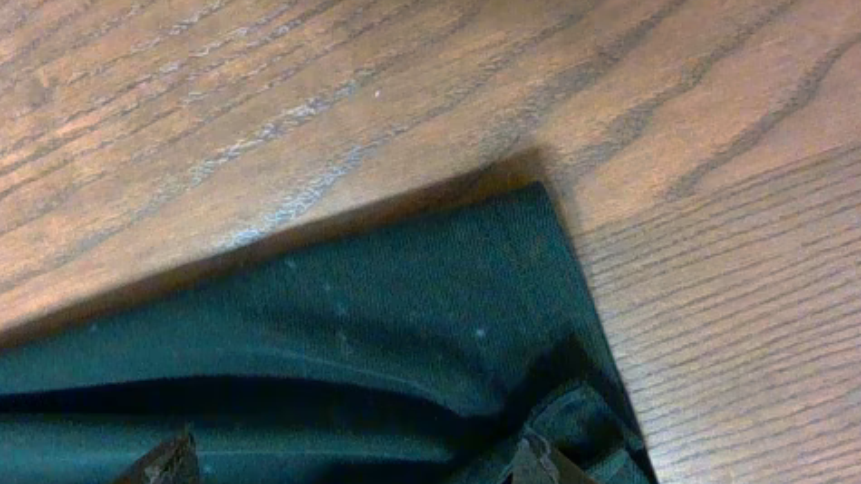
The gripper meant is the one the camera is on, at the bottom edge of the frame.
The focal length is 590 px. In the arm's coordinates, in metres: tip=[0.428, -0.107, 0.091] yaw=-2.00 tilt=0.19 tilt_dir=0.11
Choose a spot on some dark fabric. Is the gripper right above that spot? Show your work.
Dark fabric: pixel (356, 367)
Going straight down, the gripper lands at: (389, 297)
Error right in the image ≈ -0.011 m
Error up in the image ≈ -0.025 m
Image right, in the arm's axes = (cos(yaw), sin(yaw)) = (cos(-2.00), sin(-2.00)) = (-0.416, -0.909)
Image up, in the arm's axes = (-sin(yaw), cos(yaw)) = (0.909, -0.416)
Move = error right × image right + error up × image up = -0.011 × (-0.416, -0.909) + (-0.025) × (0.909, -0.416) = (-0.018, 0.020) m
Target = tip + move = (0.428, -0.107) + (-0.018, 0.020) = (0.410, -0.087) m
Distance to move = √((-0.018)² + 0.020²) = 0.027 m
Lined up (within 0.02 m)? 0.027 ≥ 0.02, so no
